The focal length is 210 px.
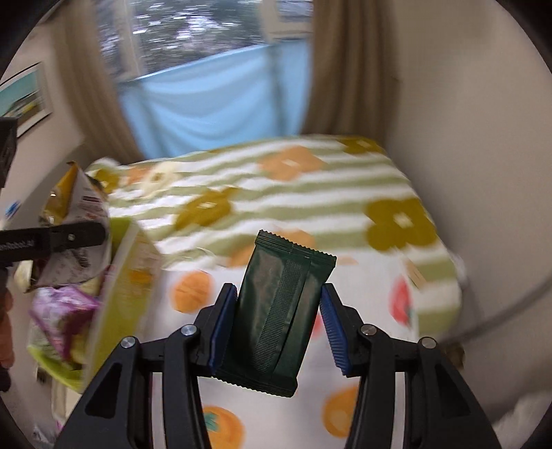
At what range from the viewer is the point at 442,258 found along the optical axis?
0.459 meters

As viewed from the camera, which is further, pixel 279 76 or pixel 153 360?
pixel 279 76

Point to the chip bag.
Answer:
(79, 207)

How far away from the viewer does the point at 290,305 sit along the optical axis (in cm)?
11.3

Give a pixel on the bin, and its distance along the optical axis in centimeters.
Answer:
(121, 276), 24.4 centimeters

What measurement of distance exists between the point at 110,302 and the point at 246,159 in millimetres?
880

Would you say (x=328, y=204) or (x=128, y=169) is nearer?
(x=328, y=204)

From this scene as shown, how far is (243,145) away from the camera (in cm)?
104.3

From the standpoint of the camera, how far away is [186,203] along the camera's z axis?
812 mm

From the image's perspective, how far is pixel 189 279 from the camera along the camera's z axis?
1.151ft

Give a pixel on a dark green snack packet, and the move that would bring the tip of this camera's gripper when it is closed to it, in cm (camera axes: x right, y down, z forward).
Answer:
(281, 311), offset (0.2, 0.5, -1.8)

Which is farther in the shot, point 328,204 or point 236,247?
point 328,204

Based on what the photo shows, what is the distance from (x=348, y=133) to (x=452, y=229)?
80.1 centimetres

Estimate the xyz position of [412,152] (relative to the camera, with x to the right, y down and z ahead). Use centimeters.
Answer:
(68.3, -41.1, 83.4)

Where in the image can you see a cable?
(504,316)

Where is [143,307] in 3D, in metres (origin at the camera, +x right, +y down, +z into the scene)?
(-0.218, 0.120, 0.288)

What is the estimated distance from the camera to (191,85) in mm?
1009

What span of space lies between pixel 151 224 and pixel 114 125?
2.996 feet

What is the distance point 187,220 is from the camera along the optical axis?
28.87 inches

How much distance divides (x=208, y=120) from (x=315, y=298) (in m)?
1.414

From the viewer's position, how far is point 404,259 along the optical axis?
502 millimetres
